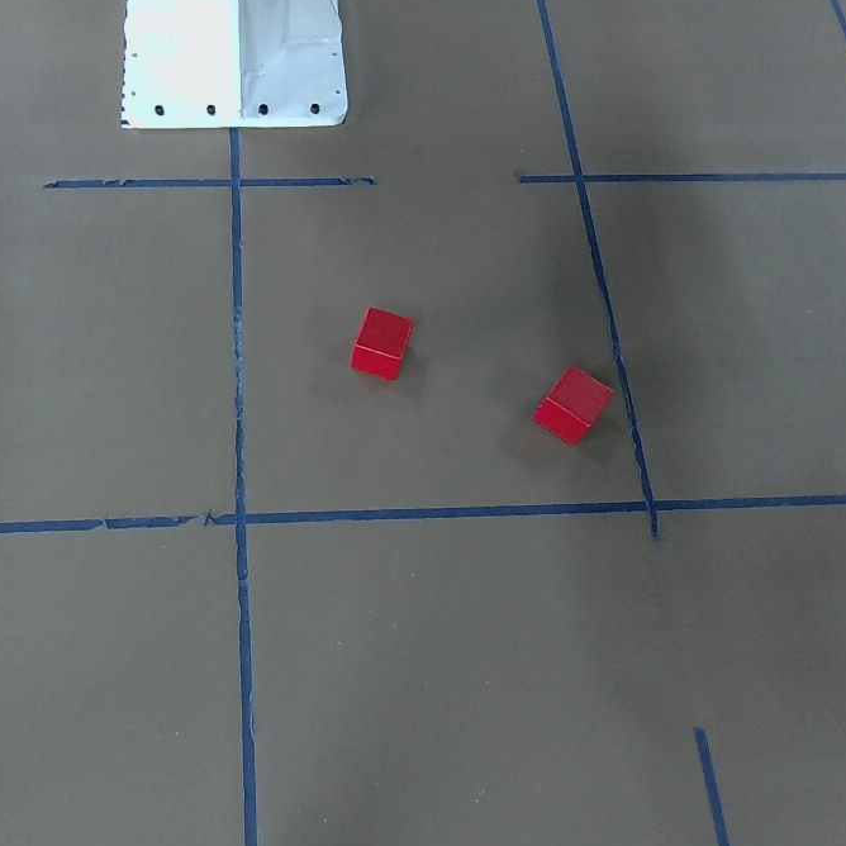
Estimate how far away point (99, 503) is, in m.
0.838
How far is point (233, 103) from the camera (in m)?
1.001
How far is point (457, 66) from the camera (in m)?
1.084
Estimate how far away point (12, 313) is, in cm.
91.9
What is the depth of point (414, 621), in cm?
80.6
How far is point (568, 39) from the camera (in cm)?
111.5
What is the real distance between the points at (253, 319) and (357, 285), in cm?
12.1
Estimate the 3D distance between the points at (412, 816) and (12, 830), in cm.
33.2
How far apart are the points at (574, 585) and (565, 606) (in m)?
0.022
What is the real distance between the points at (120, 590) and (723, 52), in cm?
99.8
